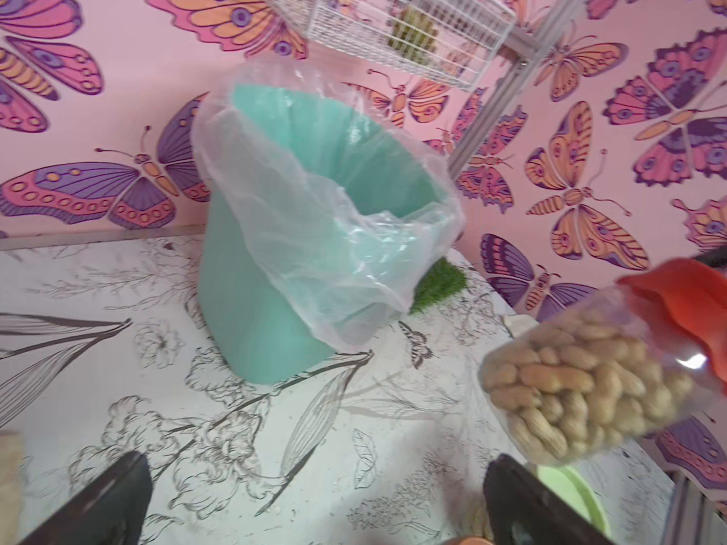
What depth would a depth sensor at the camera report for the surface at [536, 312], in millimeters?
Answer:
864 millimeters.
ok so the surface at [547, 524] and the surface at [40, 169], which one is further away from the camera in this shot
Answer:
The surface at [40, 169].
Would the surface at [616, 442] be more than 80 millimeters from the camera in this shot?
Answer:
Yes.
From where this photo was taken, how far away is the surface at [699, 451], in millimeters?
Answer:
728 millimeters.
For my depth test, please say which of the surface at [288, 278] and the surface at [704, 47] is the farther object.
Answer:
The surface at [704, 47].
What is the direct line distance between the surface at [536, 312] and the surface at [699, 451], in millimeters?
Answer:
346 millimeters.
